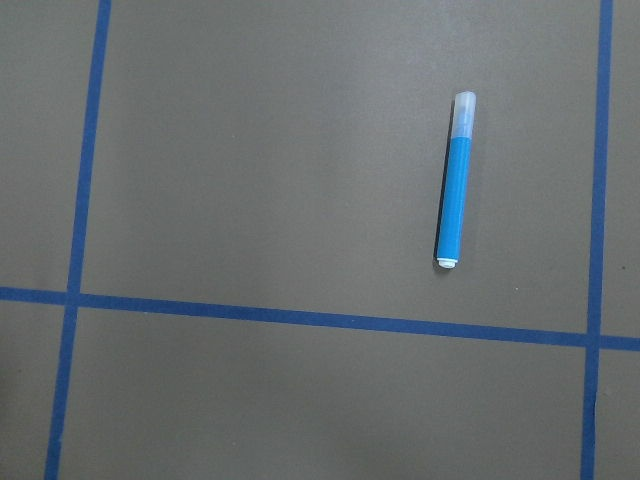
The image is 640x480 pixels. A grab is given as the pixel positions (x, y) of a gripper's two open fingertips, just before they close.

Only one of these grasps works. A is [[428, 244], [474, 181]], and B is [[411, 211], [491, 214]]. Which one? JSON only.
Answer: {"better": "B", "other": "slips"}

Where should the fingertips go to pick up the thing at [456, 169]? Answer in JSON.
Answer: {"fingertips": [[430, 177], [479, 184]]}

